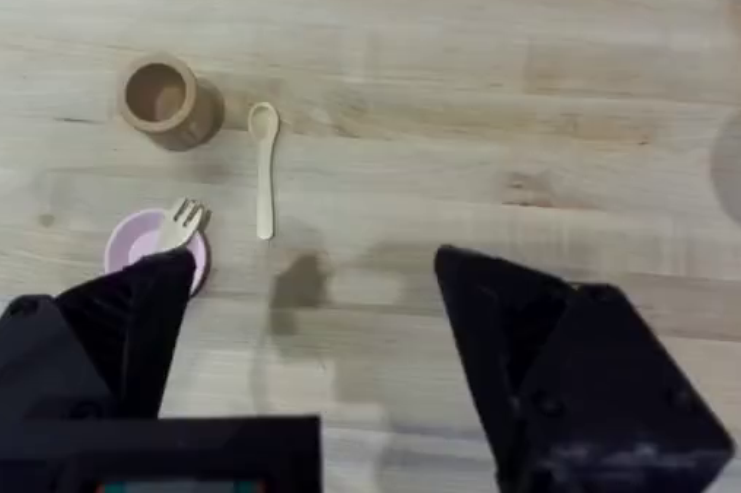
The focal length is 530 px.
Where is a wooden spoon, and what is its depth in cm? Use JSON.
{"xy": [263, 114], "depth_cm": 43.1}
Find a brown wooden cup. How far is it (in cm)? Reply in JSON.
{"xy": [168, 101], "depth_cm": 42.6}
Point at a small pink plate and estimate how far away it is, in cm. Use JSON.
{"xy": [133, 239], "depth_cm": 42.1}
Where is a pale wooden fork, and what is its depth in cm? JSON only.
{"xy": [184, 213], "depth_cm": 41.1}
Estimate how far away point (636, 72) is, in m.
0.424
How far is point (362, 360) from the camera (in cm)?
40.8
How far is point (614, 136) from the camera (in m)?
0.419
